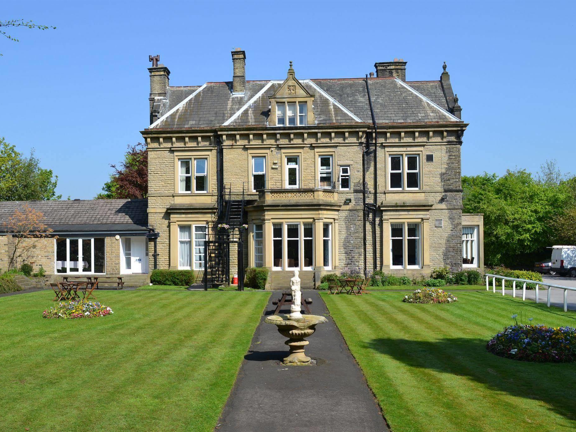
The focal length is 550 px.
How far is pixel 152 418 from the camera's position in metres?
8.01

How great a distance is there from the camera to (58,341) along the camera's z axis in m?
13.3

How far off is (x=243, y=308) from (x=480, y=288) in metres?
13.4

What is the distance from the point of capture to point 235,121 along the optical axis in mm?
30899

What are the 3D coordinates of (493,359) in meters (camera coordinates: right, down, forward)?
(4.35, 3.04, 11.67)

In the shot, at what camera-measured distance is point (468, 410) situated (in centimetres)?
831

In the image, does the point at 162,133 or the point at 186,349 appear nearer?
the point at 186,349

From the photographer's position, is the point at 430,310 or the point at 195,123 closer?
the point at 430,310

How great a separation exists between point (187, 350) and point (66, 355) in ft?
8.50

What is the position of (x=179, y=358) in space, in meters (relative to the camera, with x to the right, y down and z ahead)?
(-2.29, 3.02, 11.64)

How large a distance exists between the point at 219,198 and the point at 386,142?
32.1 ft

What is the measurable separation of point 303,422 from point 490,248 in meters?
45.6

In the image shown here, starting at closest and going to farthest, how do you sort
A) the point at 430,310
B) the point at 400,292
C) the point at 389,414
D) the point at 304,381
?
the point at 389,414, the point at 304,381, the point at 430,310, the point at 400,292

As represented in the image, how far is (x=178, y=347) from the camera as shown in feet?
41.9

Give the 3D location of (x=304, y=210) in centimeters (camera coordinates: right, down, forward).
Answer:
(88, -27, 2864)

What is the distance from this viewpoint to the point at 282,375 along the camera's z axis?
1059 cm

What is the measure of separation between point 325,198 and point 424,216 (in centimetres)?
564

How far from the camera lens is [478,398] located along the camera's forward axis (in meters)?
8.89

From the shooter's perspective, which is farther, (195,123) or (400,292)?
(195,123)

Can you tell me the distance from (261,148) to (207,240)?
6.35m

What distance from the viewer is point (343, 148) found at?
99.8ft

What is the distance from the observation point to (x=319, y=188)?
28.7 metres

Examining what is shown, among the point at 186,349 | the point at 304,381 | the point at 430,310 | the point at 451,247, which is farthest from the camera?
the point at 451,247
